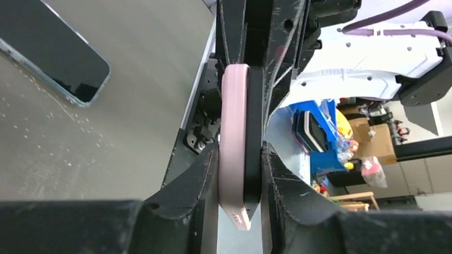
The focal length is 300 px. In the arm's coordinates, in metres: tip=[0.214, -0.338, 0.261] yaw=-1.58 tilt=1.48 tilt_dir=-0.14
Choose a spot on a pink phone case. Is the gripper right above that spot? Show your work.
Pink phone case: pixel (235, 77)
Spot straight below the gripper: (16, 209)
Gap right in the picture ≈ -0.019 m (measured parallel to the ground, though from here the point appears right of the landing spot)
Gap up in the picture ≈ 0.029 m
Picture right, in the arm's axes = (cos(yaw), sin(yaw)) = (cos(-1.58), sin(-1.58)) = (-0.009, -1.000)
Picture up, in the arm's axes = (-sin(yaw), cos(yaw)) = (1.000, -0.009)
Move = gap right × picture right + gap up × picture up = -0.019 × (-0.009, -1.000) + 0.029 × (1.000, -0.009) = (0.029, 0.019) m
New position = tip + move = (0.214, -0.338) + (0.029, 0.019) = (0.243, -0.319) m
Distance to move = √(0.029² + 0.019²) = 0.035 m
Lined up (within 0.02 m)? 0.035 ≥ 0.02, so no
